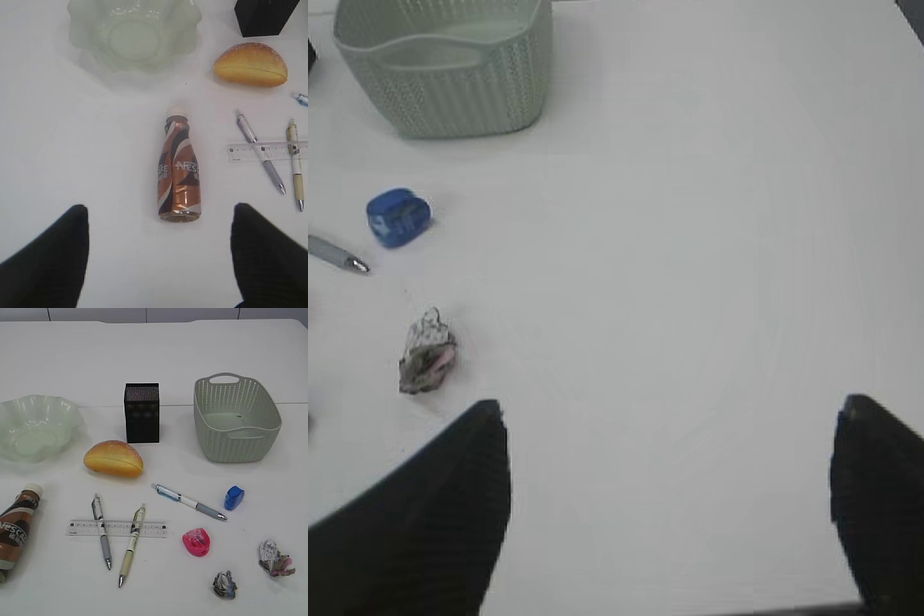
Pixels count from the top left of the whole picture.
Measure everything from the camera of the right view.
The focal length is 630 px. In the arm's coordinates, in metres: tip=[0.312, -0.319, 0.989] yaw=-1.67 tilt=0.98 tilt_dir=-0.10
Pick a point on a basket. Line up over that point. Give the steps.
Basket: pixel (447, 53)
Spot straight below the gripper: (661, 579)
Gap right in the image ≈ -0.147 m
Gap up in the image ≈ 0.338 m
Image right, in the arm's axes = (cos(yaw), sin(yaw)) = (cos(-1.67), sin(-1.67)) = (-0.099, -0.995)
Image up, in the arm's axes = (-sin(yaw), cos(yaw)) = (0.995, -0.099)
Move = gap right × image right + gap up × image up = -0.147 × (-0.099, -0.995) + 0.338 × (0.995, -0.099) = (0.351, 0.113) m
Goal = tip + move = (0.312, -0.319) + (0.351, 0.113) = (0.663, -0.206) m
Length of the move = √(0.351² + 0.113²) = 0.369 m
Lined up already (within 0.02 m)? 0.369 ≥ 0.02, so no
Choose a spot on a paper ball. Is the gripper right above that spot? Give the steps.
Paper ball: pixel (429, 350)
Spot straight below the gripper: (661, 579)
Gap right in the image ≈ -0.132 m
Gap up in the image ≈ 0.122 m
Image right, in the arm's axes = (cos(yaw), sin(yaw)) = (cos(-1.67), sin(-1.67)) = (-0.099, -0.995)
Image up, in the arm's axes = (-sin(yaw), cos(yaw)) = (0.995, -0.099)
Move = gap right × image right + gap up × image up = -0.132 × (-0.099, -0.995) + 0.122 × (0.995, -0.099) = (0.134, 0.119) m
Goal = tip + move = (0.312, -0.319) + (0.134, 0.119) = (0.446, -0.200) m
Length of the move = √(0.134² + 0.119²) = 0.179 m
Lined up (within 0.02 m)? 0.179 ≥ 0.02, so no
